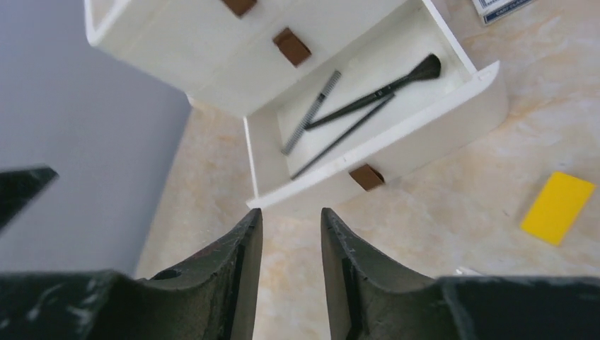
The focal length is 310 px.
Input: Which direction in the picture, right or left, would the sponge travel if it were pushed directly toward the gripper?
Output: Left
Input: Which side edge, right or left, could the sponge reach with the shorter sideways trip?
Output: Right
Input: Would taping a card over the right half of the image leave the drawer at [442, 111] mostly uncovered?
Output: No
